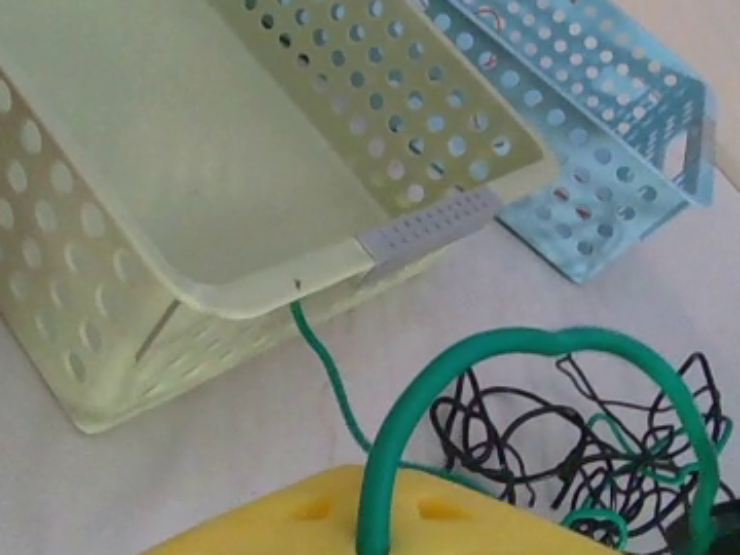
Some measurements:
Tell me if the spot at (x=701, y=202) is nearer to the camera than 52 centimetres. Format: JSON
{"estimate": true}
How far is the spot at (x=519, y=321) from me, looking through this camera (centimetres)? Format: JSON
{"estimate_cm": 40}
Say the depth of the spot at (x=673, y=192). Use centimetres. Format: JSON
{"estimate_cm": 39}
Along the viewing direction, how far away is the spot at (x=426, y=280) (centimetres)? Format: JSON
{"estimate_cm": 38}
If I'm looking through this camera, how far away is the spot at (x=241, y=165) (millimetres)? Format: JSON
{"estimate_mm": 349}
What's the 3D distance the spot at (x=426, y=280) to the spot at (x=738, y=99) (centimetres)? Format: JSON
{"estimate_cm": 50}
